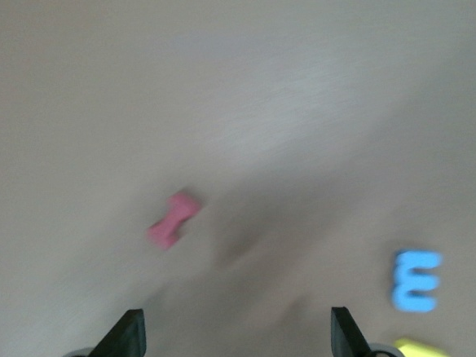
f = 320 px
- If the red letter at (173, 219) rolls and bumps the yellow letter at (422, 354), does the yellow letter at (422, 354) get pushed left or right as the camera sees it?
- Right.
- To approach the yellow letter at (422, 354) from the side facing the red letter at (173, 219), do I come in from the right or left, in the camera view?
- Left.
